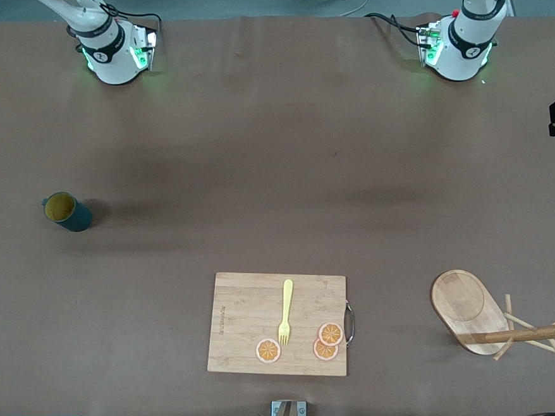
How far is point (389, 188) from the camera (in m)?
1.160
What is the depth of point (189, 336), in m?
1.027
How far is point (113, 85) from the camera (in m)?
1.296
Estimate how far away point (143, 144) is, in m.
1.221
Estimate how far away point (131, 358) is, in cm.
101.1
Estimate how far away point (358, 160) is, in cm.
118.7
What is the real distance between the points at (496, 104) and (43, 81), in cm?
138.9
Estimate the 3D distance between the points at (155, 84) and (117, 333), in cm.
74.3
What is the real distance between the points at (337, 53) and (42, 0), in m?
0.811
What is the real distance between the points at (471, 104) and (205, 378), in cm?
106.6
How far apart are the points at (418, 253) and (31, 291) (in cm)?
100.3
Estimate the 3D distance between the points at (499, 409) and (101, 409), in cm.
92.3
